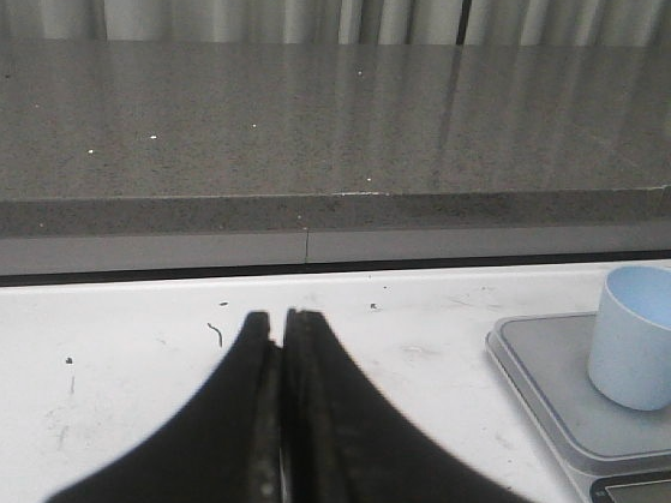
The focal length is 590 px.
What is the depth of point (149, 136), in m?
0.697
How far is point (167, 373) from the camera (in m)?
0.490
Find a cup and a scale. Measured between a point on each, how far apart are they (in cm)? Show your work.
Cup: pixel (629, 359), depth ≈ 40.7 cm
Scale: pixel (611, 447), depth ≈ 39.6 cm
Difference across the image ≈ 5.9 cm
Depth difference = 40.7 − 39.6 = 1.1 cm
Straight-line distance = √(difference across the image² + depth difference²) = √(5.9² + 1.1²) = 6.0 cm
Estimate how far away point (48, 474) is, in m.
0.404
